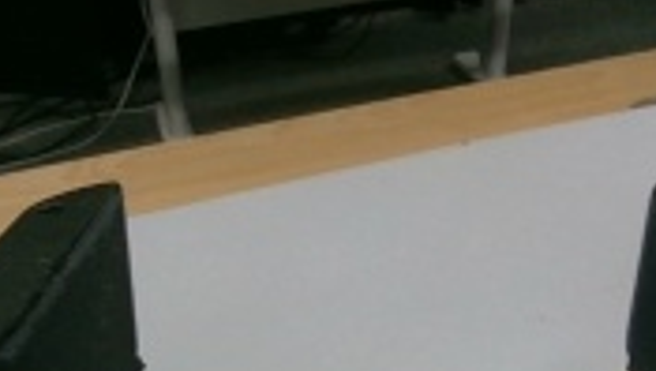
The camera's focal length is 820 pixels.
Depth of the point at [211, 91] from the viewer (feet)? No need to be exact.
~7 ft
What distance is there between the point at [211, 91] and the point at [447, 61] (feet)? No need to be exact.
~2 ft
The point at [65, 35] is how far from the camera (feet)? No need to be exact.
~7 ft
